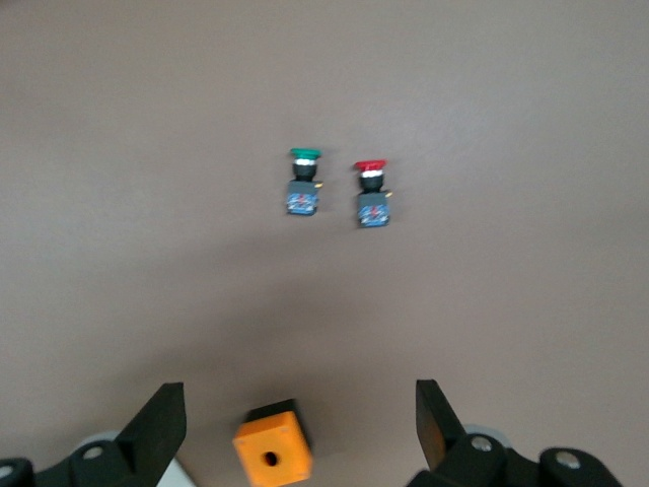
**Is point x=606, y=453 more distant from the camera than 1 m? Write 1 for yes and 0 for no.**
0

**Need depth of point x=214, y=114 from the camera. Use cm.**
49.0 cm

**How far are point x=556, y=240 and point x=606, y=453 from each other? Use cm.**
30.1 cm

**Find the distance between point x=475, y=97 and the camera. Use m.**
0.461 m

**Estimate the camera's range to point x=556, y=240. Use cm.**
48.2 cm

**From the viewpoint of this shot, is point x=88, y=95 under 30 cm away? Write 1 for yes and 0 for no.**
0

